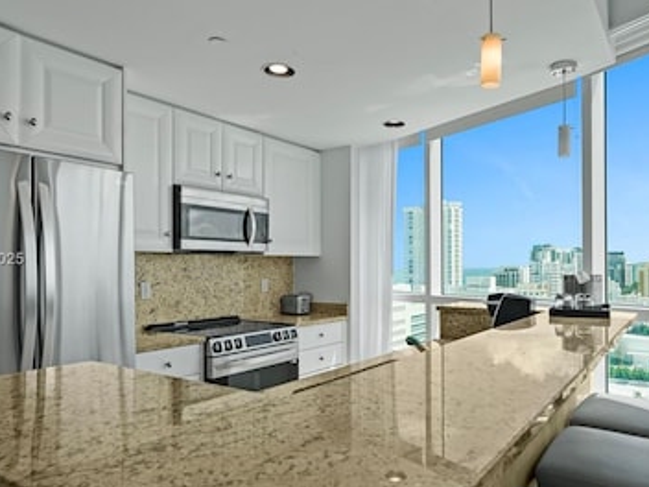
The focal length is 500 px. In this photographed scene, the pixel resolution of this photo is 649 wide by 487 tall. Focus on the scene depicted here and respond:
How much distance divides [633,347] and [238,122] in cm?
288

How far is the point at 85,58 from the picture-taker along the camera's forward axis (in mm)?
2530

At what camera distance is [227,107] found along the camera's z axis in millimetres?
3306

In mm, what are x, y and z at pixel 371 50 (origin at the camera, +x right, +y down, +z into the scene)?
(235, -908, 2387)

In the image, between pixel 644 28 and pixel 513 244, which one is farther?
pixel 513 244

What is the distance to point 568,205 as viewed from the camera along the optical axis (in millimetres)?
2960

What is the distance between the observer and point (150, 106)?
313cm

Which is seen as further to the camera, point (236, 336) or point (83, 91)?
point (236, 336)

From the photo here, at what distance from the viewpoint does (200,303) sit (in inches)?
149

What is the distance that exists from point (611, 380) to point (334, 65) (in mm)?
2306

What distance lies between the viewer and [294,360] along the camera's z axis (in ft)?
11.8

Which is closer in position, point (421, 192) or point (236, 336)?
point (236, 336)

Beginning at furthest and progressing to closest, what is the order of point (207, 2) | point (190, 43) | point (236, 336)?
1. point (236, 336)
2. point (190, 43)
3. point (207, 2)

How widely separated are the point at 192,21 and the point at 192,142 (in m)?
1.27

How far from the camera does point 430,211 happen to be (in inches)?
160

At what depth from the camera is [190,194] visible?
3297 mm

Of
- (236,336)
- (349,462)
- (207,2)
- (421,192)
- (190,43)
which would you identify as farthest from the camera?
(421,192)

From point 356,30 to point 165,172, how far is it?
5.19 ft

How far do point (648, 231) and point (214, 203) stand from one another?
2645 mm

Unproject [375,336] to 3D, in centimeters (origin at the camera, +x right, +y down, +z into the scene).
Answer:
(44, 78, 413)

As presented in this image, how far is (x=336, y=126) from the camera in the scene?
3.68 m

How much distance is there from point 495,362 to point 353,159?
3187mm

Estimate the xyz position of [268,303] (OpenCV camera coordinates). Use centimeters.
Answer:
(-45, 51, 430)
